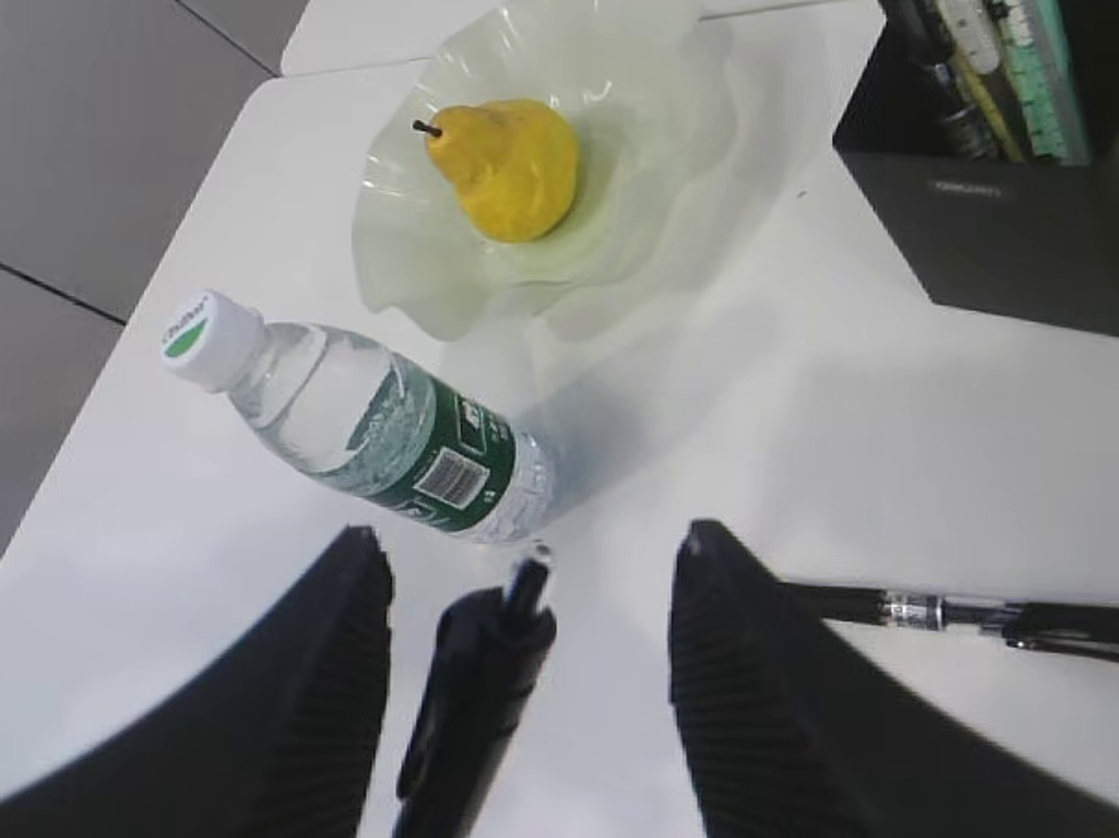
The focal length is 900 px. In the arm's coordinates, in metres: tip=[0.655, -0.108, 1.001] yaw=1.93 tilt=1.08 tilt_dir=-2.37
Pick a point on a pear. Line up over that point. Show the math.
Pear: at (505, 171)
Where the gripper would land: (945, 728)
Offset right in the picture ≈ -0.136 m
Offset up in the picture ≈ 0.265 m
Picture right, in the arm's axes = (cos(yaw), sin(yaw)) = (cos(1.93), sin(1.93)) = (-0.352, 0.936)
Picture up, in the arm's axes = (-sin(yaw), cos(yaw)) = (-0.936, -0.352)
Move = offset right × picture right + offset up × picture up = -0.136 × (-0.352, 0.936) + 0.265 × (-0.936, -0.352) = (-0.200, -0.221) m
Target = tip + move = (0.655, -0.108) + (-0.200, -0.221) = (0.455, -0.329) m
Length of the move = √((-0.200)² + (-0.221)²) = 0.298 m
Lined up to begin with (within 0.02 m)? 0.298 ≥ 0.02, so no
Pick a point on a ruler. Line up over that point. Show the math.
Ruler: at (966, 13)
Where the gripper would land: (945, 728)
Offset right in the picture ≈ 0.071 m
Offset up in the picture ≈ 0.185 m
Picture right, in the arm's axes = (cos(yaw), sin(yaw)) = (cos(1.93), sin(1.93)) = (-0.352, 0.936)
Picture up, in the arm's axes = (-sin(yaw), cos(yaw)) = (-0.936, -0.352)
Move = offset right × picture right + offset up × picture up = 0.071 × (-0.352, 0.936) + 0.185 × (-0.936, -0.352) = (-0.198, 0.001) m
Target = tip + move = (0.655, -0.108) + (-0.198, 0.001) = (0.457, -0.107) m
Length of the move = √((-0.198)² + 0.001²) = 0.198 m
Lined up to begin with (within 0.02 m)? 0.198 ≥ 0.02, so no
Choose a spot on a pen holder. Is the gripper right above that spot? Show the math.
Pen holder: at (999, 193)
Where the gripper would land: (945, 728)
Offset right in the picture ≈ 0.064 m
Offset up in the picture ≈ 0.121 m
Picture right, in the arm's axes = (cos(yaw), sin(yaw)) = (cos(1.93), sin(1.93)) = (-0.352, 0.936)
Picture up, in the arm's axes = (-sin(yaw), cos(yaw)) = (-0.936, -0.352)
Move = offset right × picture right + offset up × picture up = 0.064 × (-0.352, 0.936) + 0.121 × (-0.936, -0.352) = (-0.136, 0.017) m
Target = tip + move = (0.655, -0.108) + (-0.136, 0.017) = (0.519, -0.091) m
Length of the move = √((-0.136)² + 0.017²) = 0.137 m
Lined up (within 0.02 m)? 0.137 ≥ 0.02, so no
